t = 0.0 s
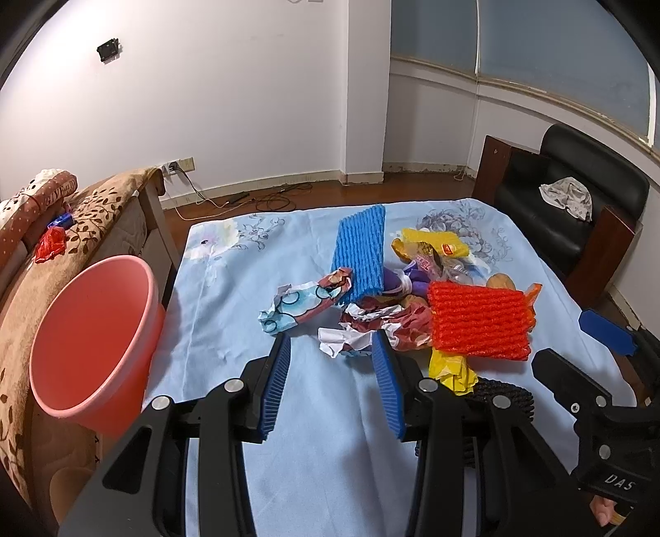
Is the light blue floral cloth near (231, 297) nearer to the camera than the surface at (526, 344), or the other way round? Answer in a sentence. Weighing the surface at (526, 344) against the light blue floral cloth near (231, 297) for camera distance, the nearer is the surface at (526, 344).
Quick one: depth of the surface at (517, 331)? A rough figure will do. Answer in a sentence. The surface at (517, 331) is at a depth of 0.16m.
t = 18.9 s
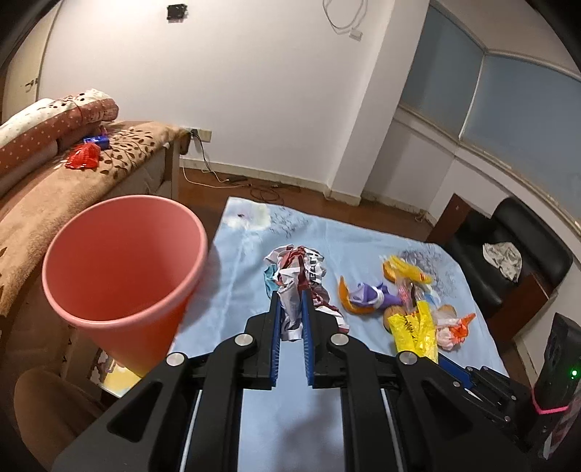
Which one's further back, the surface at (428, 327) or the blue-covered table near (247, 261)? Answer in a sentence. Out of the surface at (428, 327) and the blue-covered table near (247, 261), the one further from the camera is the blue-covered table near (247, 261).
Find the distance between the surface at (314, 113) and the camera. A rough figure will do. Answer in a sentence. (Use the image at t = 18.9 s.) Measured from the camera, the surface at (314, 113) is 1.47m away.
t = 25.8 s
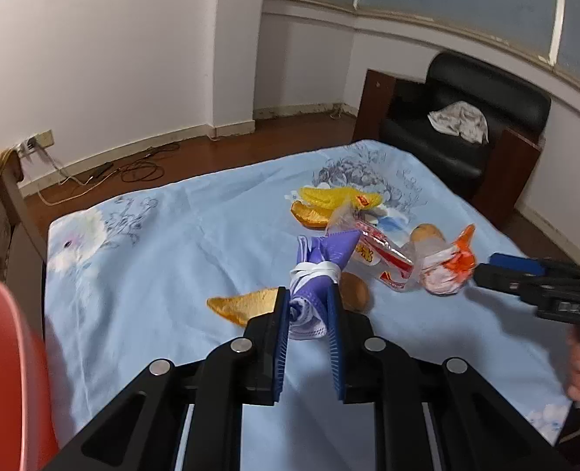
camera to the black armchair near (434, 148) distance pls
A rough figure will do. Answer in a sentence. The black armchair near (434, 148) appears at a camera distance of 0.97m.
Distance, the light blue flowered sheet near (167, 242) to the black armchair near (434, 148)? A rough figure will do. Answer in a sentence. The segment joining the light blue flowered sheet near (167, 242) and the black armchair near (434, 148) has a length of 1.09m.
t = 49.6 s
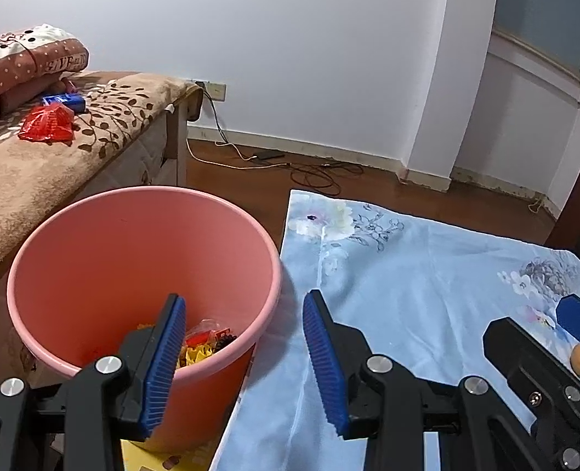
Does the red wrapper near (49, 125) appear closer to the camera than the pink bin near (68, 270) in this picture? No.
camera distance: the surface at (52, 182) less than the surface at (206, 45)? Yes.
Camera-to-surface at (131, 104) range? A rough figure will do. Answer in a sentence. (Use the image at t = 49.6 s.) The surface at (131, 104) is at a depth of 0.61m.
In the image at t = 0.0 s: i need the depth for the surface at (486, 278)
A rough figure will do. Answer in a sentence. The camera depth at the surface at (486, 278) is 0.28m.
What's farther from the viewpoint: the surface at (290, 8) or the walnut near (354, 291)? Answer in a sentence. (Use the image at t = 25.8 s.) Of the surface at (290, 8) and the walnut near (354, 291), the one with the larger depth is the surface at (290, 8).
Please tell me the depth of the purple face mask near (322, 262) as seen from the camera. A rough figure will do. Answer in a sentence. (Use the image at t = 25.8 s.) From where the picture was taken, the purple face mask near (322, 262) is about 0.14m away.
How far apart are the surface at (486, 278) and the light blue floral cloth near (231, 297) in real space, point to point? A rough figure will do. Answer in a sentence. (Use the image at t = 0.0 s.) The distance separating the surface at (486, 278) and the light blue floral cloth near (231, 297) is roughly 0.31m.
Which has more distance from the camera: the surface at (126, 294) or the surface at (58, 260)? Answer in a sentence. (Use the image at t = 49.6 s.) Given the surface at (58, 260) and the surface at (126, 294), the farther one from the lens is the surface at (126, 294).
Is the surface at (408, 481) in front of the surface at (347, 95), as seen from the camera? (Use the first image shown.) Yes.
